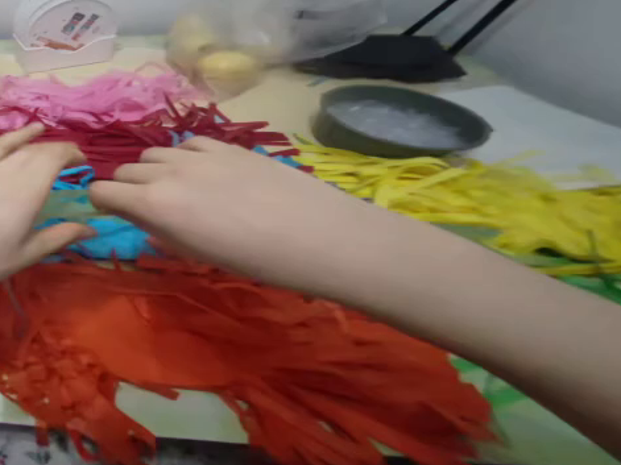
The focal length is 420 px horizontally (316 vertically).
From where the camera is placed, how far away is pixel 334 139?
70.4 centimetres

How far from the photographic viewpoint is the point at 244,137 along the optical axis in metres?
0.666

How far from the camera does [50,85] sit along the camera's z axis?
1.966 ft

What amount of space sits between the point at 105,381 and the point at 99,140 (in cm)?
36.9

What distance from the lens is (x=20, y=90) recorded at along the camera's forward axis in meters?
0.562

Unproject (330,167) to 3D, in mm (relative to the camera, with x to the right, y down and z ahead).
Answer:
(37, -103, 678)

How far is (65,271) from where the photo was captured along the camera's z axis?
42.0 centimetres

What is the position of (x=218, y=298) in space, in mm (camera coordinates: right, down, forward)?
(-66, 87, 476)

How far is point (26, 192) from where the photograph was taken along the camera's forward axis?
7.81 inches

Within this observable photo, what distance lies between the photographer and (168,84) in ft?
2.278

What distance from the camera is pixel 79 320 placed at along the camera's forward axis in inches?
15.78

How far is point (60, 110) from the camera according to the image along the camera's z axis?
558 mm

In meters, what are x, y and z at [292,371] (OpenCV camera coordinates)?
(-0.016, 0.147, 0.465)
